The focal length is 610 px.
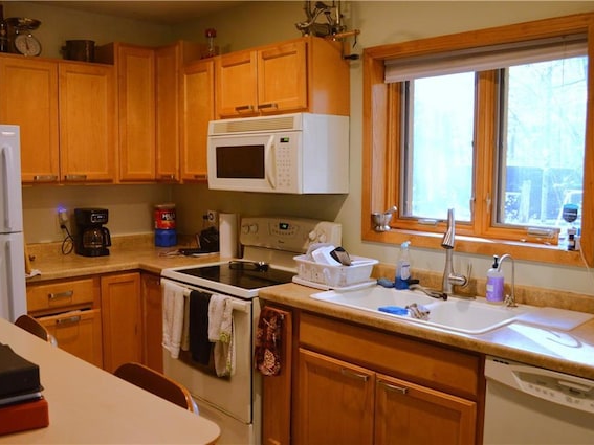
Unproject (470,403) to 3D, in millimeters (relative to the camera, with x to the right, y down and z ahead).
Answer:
(607, 633, 2135)

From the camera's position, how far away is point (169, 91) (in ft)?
13.0

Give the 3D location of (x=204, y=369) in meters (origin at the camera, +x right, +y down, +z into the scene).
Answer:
(-0.48, 0.76, 3.14)

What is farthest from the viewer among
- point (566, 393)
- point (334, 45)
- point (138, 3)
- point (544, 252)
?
point (138, 3)

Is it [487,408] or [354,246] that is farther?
[354,246]

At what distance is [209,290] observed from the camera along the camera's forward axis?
10.1 feet

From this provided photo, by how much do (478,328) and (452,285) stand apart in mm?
274

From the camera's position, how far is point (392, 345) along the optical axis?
2.36m

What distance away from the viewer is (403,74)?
9.99 feet

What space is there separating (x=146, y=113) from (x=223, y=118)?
2.45ft

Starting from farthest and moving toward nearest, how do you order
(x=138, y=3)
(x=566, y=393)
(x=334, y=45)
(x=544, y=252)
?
(x=138, y=3) > (x=334, y=45) > (x=544, y=252) > (x=566, y=393)

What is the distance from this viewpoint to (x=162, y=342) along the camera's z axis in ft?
11.0

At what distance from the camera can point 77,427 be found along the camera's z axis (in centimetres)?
120

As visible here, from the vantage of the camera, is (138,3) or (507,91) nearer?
(507,91)

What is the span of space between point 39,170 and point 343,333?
211cm

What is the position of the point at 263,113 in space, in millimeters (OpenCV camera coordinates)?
(-181, -586, 3266)

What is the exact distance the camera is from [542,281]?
8.35 feet

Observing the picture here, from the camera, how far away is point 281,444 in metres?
2.84

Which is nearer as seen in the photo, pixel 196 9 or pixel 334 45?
pixel 334 45

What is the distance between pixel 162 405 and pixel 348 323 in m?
1.30

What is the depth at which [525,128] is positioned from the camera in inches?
107

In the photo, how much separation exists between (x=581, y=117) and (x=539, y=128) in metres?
0.19

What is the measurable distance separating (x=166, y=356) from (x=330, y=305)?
1304 millimetres
